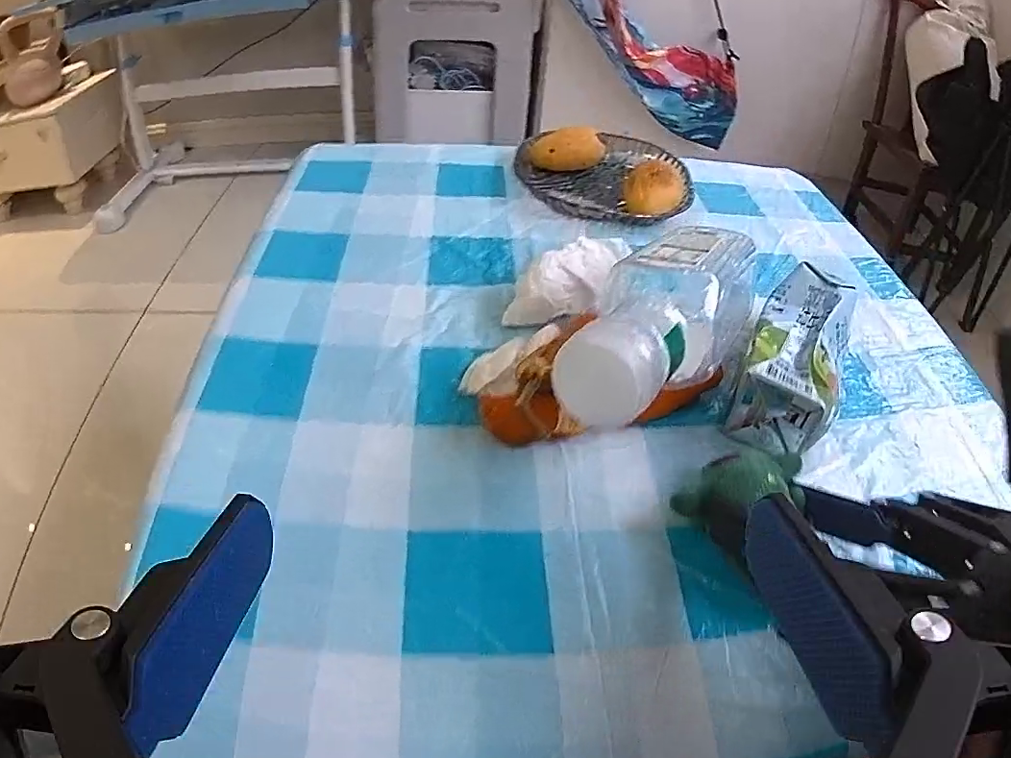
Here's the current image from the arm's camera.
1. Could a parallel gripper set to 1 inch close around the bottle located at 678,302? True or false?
false
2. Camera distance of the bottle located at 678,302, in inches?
9.9 inches
